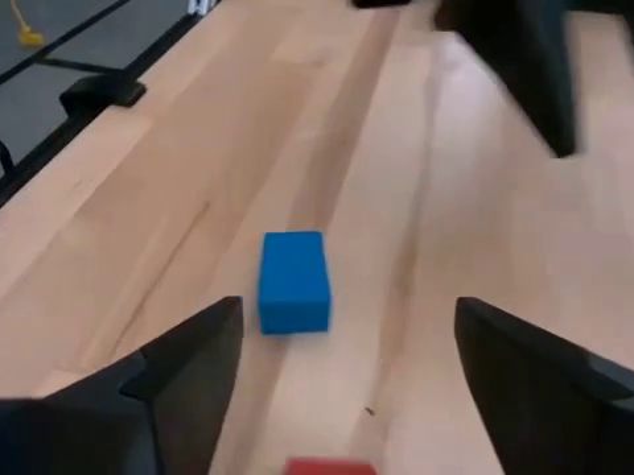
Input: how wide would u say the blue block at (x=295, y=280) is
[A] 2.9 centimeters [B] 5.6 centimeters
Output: A
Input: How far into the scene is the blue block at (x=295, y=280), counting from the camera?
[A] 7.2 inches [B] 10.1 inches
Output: A
